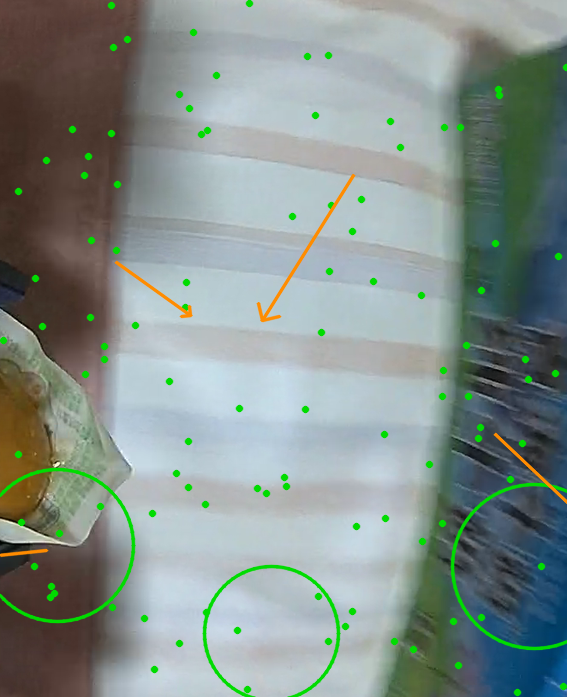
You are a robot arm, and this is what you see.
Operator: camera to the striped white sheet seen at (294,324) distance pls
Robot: approximately 224 millimetres
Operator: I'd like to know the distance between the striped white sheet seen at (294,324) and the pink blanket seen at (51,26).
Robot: approximately 166 millimetres
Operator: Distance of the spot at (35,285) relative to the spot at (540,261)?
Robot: approximately 194 millimetres
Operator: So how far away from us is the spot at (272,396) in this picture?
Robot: approximately 225 millimetres
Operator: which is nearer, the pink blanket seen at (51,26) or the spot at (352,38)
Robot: the pink blanket seen at (51,26)
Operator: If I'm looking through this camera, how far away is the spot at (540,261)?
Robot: approximately 177 millimetres
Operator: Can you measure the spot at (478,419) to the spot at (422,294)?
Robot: approximately 63 millimetres
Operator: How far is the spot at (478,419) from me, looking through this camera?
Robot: approximately 212 millimetres
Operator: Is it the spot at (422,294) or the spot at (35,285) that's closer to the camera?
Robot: the spot at (35,285)
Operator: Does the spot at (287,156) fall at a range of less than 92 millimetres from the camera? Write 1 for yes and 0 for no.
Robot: 0
